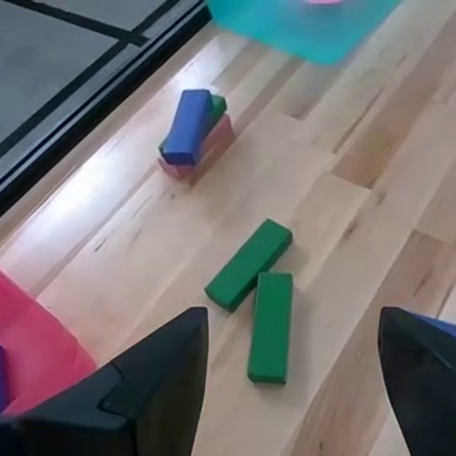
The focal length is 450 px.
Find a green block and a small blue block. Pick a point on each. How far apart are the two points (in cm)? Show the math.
Green block: at (262, 250), depth ~ 32.6 cm
Small blue block: at (182, 145), depth ~ 35.3 cm
Gap in the image plane ~ 10.4 cm
Depth gap = 35.3 - 32.6 = 2.7 cm
Straight-line distance = sqrt(gap in the image plane**2 + depth gap**2) = sqrt(10.4**2 + 2.7**2) = 10.7 cm
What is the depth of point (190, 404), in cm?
8.8
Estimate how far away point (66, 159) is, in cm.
42.7
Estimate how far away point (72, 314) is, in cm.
33.6
